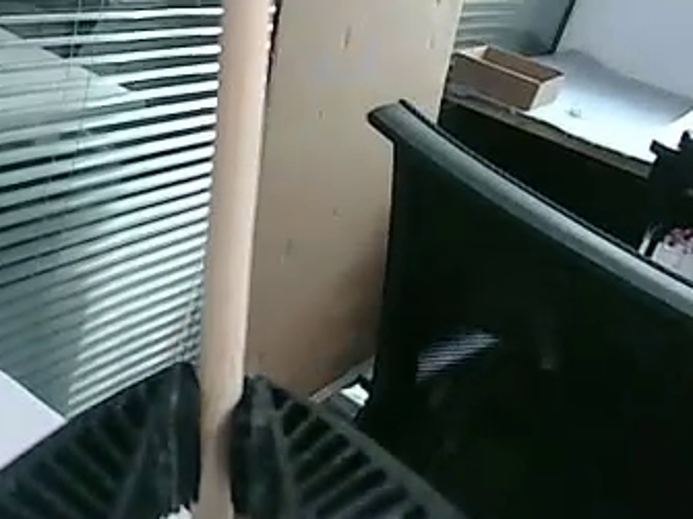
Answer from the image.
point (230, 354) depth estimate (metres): 0.13
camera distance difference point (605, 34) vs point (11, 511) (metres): 2.27
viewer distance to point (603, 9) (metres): 2.36
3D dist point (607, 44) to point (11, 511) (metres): 2.44
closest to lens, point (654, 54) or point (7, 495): point (7, 495)
